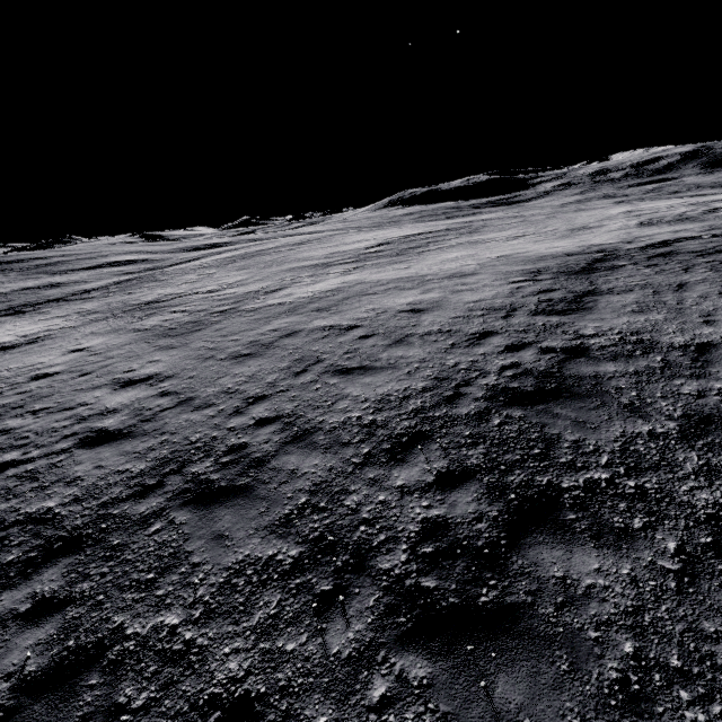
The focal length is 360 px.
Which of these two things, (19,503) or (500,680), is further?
(19,503)

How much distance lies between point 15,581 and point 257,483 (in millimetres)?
3614

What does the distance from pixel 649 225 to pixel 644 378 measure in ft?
59.6

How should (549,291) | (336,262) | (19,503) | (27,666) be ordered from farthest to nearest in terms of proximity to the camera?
(336,262) > (549,291) > (19,503) > (27,666)

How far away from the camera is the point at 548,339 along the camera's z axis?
328 inches

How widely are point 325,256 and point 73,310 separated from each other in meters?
20.6

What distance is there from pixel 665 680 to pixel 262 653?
382 cm

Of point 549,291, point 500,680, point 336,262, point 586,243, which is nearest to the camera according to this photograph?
point 500,680

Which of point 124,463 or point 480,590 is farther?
point 124,463

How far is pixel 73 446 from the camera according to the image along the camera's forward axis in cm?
834

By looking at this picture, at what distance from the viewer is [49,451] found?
8.33 meters

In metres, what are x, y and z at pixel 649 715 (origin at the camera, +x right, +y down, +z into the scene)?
(2.40, 2.95, 3.00)

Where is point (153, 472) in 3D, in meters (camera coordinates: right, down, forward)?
(-3.96, 2.13, 6.91)

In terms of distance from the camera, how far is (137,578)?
16.3 feet

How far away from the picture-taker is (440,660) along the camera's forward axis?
3566 millimetres

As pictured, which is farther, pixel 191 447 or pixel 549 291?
pixel 549 291

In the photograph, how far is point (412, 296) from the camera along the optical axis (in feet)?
44.2

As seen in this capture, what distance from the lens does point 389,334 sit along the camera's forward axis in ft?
34.1

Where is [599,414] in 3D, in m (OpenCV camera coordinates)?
(3.95, 0.89, 5.97)

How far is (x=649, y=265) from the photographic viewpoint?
11.9m

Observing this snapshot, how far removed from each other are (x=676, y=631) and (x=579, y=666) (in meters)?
1.01

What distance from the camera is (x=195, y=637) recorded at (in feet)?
13.7

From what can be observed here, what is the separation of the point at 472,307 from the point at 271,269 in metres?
20.9
